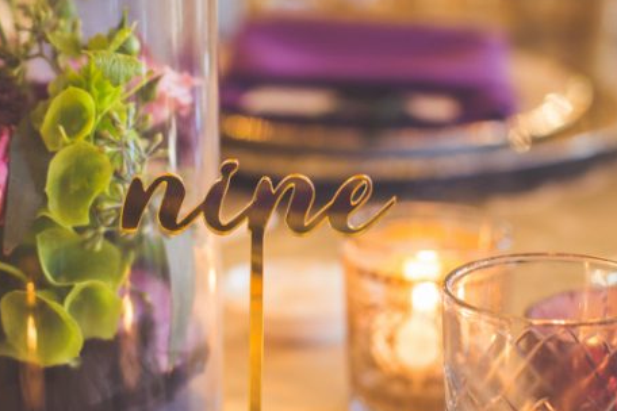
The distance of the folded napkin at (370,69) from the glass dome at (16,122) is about 1.6 ft.
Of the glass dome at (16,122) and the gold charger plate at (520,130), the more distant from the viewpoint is the gold charger plate.
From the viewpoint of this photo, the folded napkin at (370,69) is 4.2 ft away.
